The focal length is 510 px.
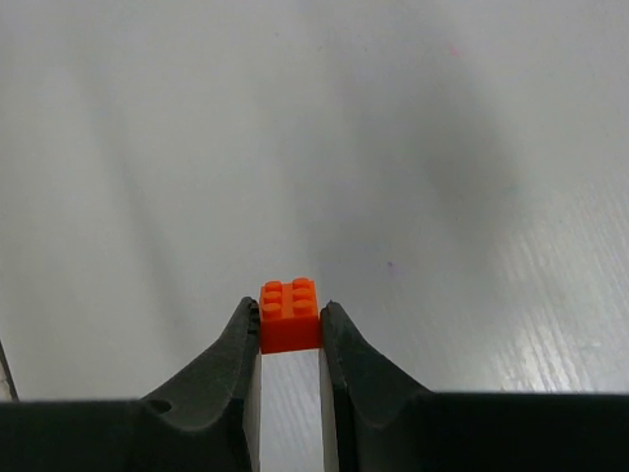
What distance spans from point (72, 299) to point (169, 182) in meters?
0.100

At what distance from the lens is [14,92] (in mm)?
322

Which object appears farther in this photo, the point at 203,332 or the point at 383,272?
the point at 203,332

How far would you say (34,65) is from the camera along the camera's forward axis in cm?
31.7

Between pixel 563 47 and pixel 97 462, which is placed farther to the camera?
pixel 563 47

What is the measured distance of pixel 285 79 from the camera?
0.888 feet

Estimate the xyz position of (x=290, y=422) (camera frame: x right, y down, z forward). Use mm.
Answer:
(-13, 101, 274)

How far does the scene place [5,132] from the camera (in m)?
0.325

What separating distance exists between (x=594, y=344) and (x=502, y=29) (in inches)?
6.01

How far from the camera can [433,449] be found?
0.035 metres

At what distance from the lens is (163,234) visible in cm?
29.3

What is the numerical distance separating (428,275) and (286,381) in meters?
0.095

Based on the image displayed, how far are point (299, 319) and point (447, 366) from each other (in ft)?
0.482

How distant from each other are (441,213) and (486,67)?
2.85 inches

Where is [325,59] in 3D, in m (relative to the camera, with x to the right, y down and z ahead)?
(0.006, -0.092, 0.265)

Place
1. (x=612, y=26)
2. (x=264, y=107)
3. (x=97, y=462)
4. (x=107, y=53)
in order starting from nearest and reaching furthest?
(x=97, y=462) < (x=612, y=26) < (x=264, y=107) < (x=107, y=53)

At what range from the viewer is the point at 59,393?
0.317 meters

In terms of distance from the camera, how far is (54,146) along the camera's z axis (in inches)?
12.36

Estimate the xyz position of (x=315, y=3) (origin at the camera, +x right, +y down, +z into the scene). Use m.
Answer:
(0.000, -0.123, 0.266)

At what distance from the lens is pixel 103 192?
30.4cm

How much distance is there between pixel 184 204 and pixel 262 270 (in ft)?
0.197

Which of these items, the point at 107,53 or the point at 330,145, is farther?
the point at 107,53

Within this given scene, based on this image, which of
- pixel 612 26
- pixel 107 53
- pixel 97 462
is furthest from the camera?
pixel 107 53
